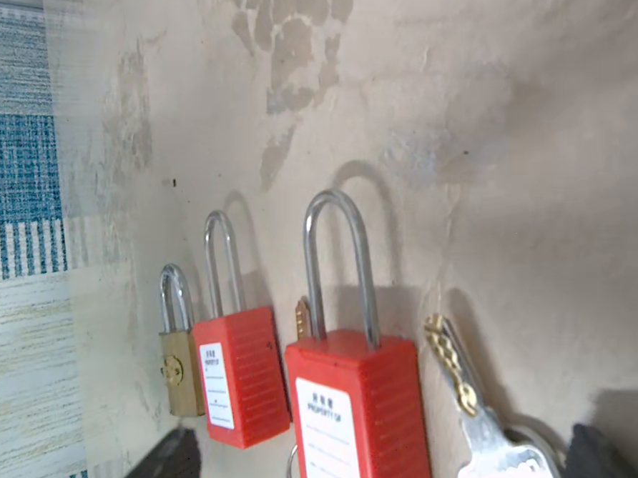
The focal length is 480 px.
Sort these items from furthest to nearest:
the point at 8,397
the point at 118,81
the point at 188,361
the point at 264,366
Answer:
the point at 8,397 → the point at 118,81 → the point at 188,361 → the point at 264,366

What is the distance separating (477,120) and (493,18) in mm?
21

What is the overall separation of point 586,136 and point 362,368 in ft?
0.24

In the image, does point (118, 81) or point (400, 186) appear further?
point (118, 81)

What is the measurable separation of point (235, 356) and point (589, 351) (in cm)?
13.1

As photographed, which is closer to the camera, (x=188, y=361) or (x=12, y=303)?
(x=188, y=361)

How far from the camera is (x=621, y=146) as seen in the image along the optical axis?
0.08m

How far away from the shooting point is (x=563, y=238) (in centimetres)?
9.2

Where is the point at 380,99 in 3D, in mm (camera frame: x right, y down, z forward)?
(18, -37, 133)

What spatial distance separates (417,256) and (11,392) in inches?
28.68

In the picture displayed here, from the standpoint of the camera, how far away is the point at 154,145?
0.31m

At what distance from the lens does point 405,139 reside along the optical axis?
12.7 cm

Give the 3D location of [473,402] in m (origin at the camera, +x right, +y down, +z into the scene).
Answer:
(0.038, 0.037, 0.118)

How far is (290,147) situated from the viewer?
0.18 m

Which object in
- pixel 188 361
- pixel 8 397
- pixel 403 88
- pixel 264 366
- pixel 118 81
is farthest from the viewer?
pixel 8 397

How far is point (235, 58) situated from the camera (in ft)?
0.68

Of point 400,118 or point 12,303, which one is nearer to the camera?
point 400,118

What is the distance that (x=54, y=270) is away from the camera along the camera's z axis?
2.402 ft

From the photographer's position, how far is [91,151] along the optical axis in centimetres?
48.4

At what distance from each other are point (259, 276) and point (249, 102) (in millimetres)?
68

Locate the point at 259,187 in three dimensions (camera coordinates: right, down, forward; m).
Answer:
(-0.023, -0.021, 0.201)

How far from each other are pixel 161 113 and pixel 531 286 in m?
0.25

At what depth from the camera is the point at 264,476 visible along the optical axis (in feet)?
0.74
